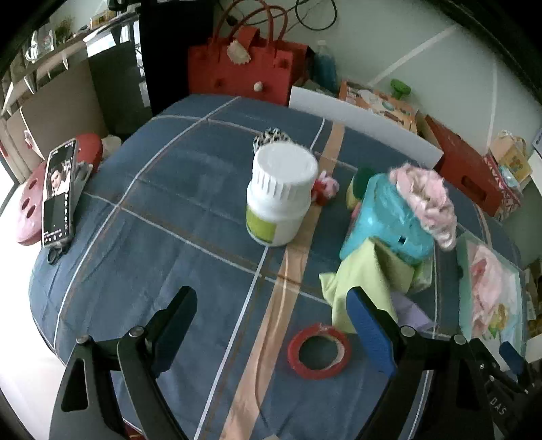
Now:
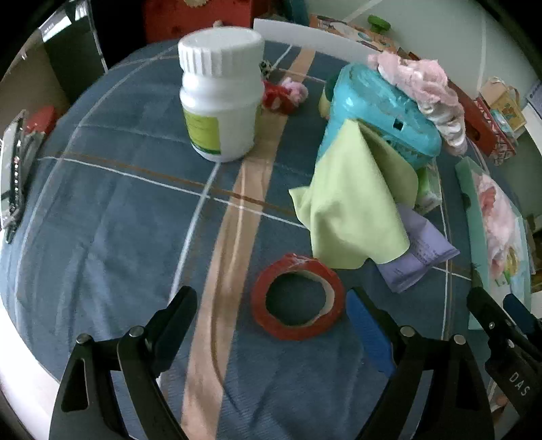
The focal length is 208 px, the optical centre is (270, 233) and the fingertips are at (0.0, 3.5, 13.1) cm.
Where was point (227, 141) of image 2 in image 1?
[278, 238]
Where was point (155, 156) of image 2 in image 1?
[214, 232]
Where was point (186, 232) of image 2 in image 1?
[243, 302]
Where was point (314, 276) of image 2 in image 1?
[332, 338]
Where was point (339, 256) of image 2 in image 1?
[350, 326]
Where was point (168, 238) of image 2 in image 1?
[228, 304]
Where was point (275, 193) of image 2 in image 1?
[309, 276]
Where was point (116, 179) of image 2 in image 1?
[179, 245]
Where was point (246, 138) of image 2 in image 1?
[292, 235]
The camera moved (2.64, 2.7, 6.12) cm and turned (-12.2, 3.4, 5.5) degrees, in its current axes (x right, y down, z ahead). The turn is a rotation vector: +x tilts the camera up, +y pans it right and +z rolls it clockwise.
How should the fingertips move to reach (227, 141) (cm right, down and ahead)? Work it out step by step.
Same point in image 1: (278, 238)
Lens distortion: too large to triangulate
Estimated depth ≈ 13.9 cm
Right of the camera ≈ -3.1 cm
Down from the camera ≈ -6.6 cm
Offset = (right, down, depth) − fingertips = (-3.1, -6.6, 13.9) − (0.0, 3.5, 13.1) = (-3.1, -10.1, 0.8) cm
Between the fingers? no
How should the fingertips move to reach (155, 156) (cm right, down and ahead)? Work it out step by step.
Same point in image 1: (214, 232)
Lens distortion: too large to triangulate
Estimated depth ≈ 15.7 cm
Right of the camera ≈ -10.3 cm
Down from the camera ≈ -6.8 cm
Offset = (right, down, depth) − fingertips = (-10.3, -6.8, 15.7) − (0.0, 3.5, 13.1) = (-10.3, -10.3, 2.6) cm
Between the fingers? no
